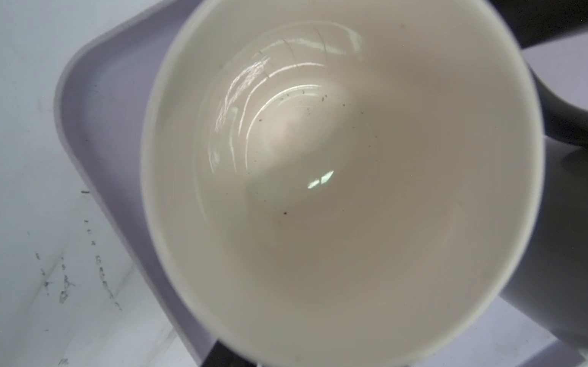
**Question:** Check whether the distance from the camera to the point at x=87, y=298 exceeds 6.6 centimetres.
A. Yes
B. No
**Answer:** A

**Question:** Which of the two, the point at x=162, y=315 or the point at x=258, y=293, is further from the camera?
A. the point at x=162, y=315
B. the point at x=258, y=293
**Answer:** A

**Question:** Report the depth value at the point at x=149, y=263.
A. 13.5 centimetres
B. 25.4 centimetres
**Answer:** A

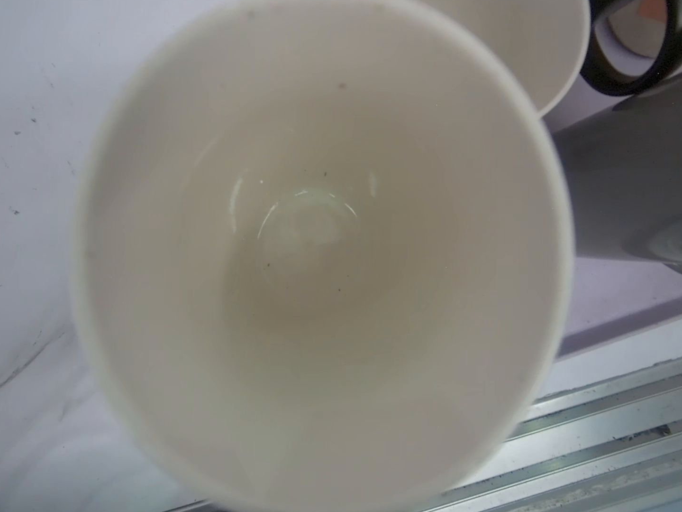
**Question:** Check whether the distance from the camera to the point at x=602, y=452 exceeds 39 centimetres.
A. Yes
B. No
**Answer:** B

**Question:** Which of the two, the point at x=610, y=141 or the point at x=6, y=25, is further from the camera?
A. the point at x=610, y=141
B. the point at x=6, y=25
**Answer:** B

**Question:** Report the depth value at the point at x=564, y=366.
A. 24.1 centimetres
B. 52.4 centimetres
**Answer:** A

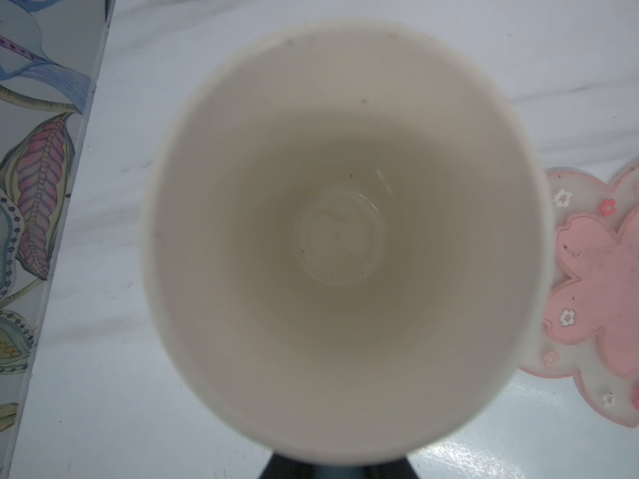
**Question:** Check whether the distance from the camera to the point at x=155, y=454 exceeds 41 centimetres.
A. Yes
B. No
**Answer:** B

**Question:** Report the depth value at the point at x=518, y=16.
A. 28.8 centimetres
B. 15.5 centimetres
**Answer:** B

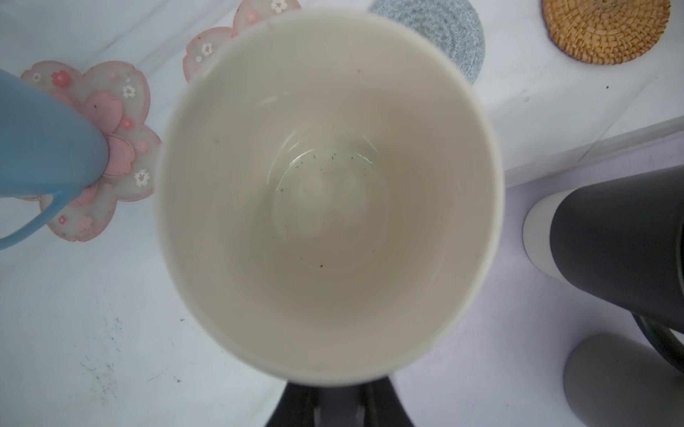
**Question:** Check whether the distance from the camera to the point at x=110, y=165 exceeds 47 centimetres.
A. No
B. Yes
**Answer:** A

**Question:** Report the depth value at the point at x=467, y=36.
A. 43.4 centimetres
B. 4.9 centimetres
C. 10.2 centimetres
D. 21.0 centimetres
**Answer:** D

